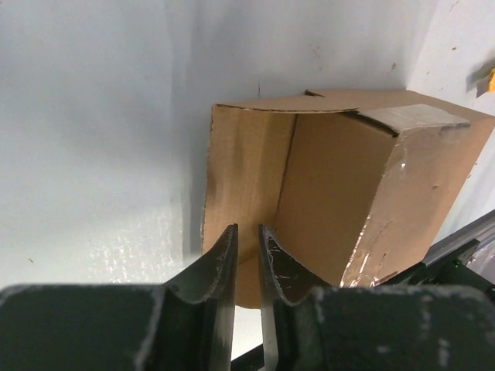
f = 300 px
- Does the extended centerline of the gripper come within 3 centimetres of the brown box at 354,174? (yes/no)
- no
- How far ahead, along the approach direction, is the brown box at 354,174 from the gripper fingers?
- Around 14 millimetres to go.
